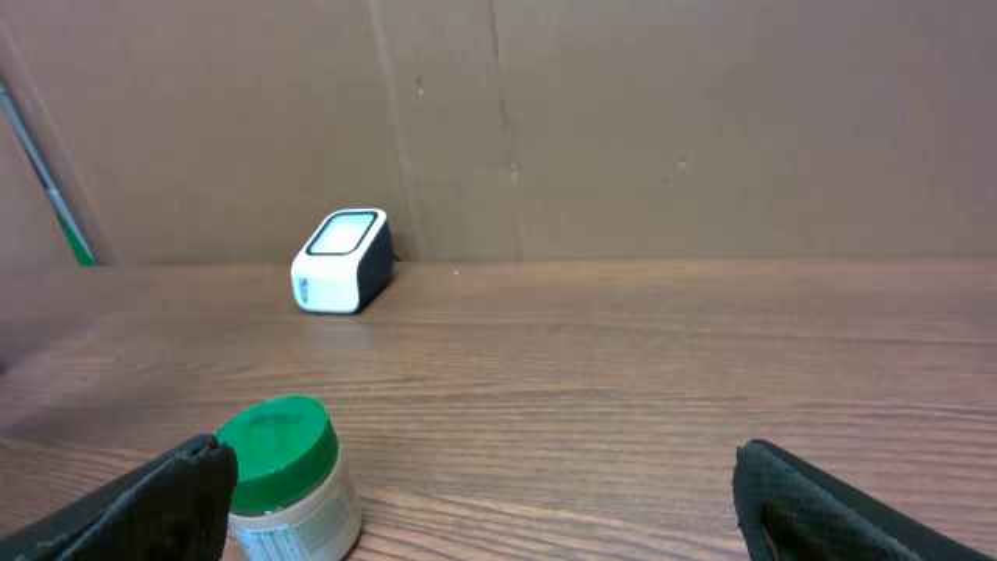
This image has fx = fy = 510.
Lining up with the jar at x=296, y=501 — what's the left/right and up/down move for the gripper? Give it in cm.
I'd say 10.2cm left and 14.0cm down.
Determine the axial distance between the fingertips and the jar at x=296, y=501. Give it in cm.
It's 11.5cm.
